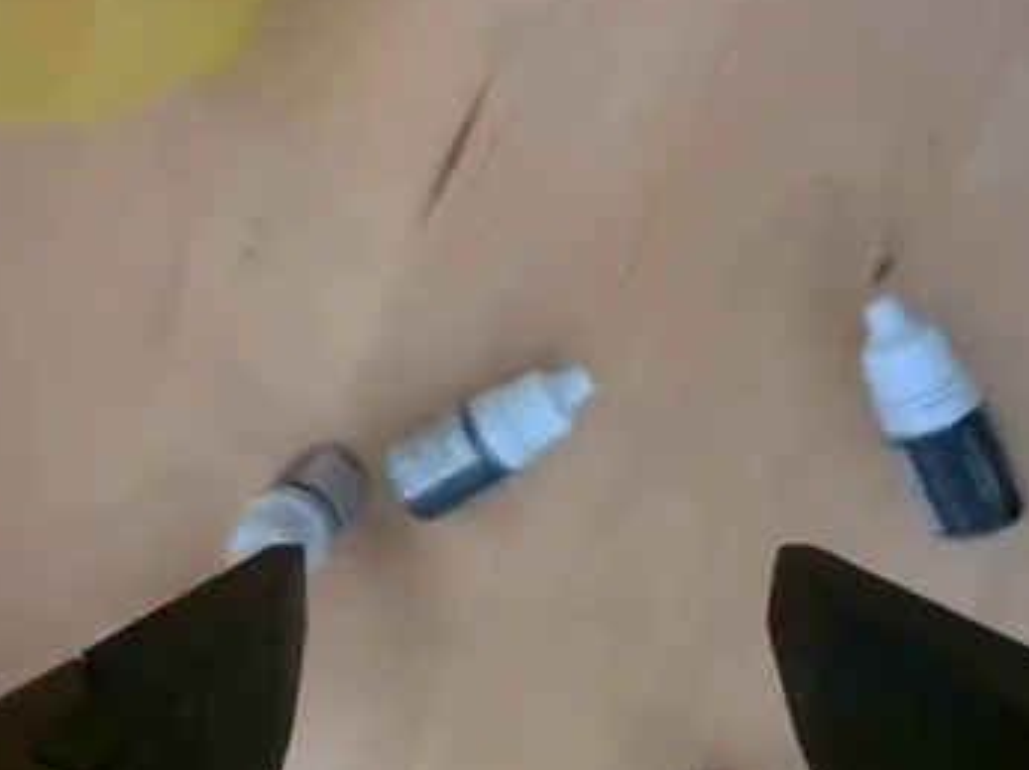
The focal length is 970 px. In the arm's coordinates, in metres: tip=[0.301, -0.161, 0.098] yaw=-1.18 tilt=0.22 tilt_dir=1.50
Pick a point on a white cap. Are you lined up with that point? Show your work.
White cap: pixel (920, 385)
Spot straight below the gripper: (578, 411)
Offset right in the image ≈ 0.062 m
Offset up in the image ≈ 0.009 m
Image right, in the arm's axes = (cos(yaw), sin(yaw)) = (cos(-1.18), sin(-1.18)) = (0.381, -0.925)
Image up, in the arm's axes = (-sin(yaw), cos(yaw)) = (0.925, 0.381)
Move = offset right × image right + offset up × image up = 0.062 × (0.381, -0.925) + 0.009 × (0.925, 0.381) = (0.032, -0.054) m
New position = tip + move = (0.301, -0.161) + (0.032, -0.054) = (0.333, -0.215) m
Distance to move = √(0.032² + (-0.054)²) = 0.063 m
Lined up (within 0.02 m)? 0.063 ≥ 0.02, so no
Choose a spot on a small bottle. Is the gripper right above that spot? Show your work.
Small bottle: pixel (510, 423)
Spot straight below the gripper: (578, 411)
Offset right in the image ≈ -0.014 m
Offset up in the image ≈ -0.002 m
Image right, in the arm's axes = (cos(yaw), sin(yaw)) = (cos(-1.18), sin(-1.18)) = (0.381, -0.925)
Image up, in the arm's axes = (-sin(yaw), cos(yaw)) = (0.925, 0.381)
Move = offset right × image right + offset up × image up = -0.014 × (0.381, -0.925) + (-0.002) × (0.925, 0.381) = (-0.007, 0.012) m
New position = tip + move = (0.301, -0.161) + (-0.007, 0.012) = (0.294, -0.149) m
Distance to move = √((-0.007)² + 0.012²) = 0.014 m
Lined up (within 0.02 m)? 0.014 < 0.02, so yes
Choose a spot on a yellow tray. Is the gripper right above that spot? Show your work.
Yellow tray: pixel (43, 19)
Spot straight below the gripper: (578, 411)
Offset right in the image ≈ -0.121 m
Offset up in the image ≈ 0.082 m
Image right, in the arm's axes = (cos(yaw), sin(yaw)) = (cos(-1.18), sin(-1.18)) = (0.381, -0.925)
Image up, in the arm's axes = (-sin(yaw), cos(yaw)) = (0.925, 0.381)
Move = offset right × image right + offset up × image up = -0.121 × (0.381, -0.925) + 0.082 × (0.925, 0.381) = (0.030, 0.143) m
New position = tip + move = (0.301, -0.161) + (0.030, 0.143) = (0.331, -0.018) m
Distance to move = √(0.030² + 0.143²) = 0.146 m
Lined up (within 0.02 m)? 0.146 ≥ 0.02, so no
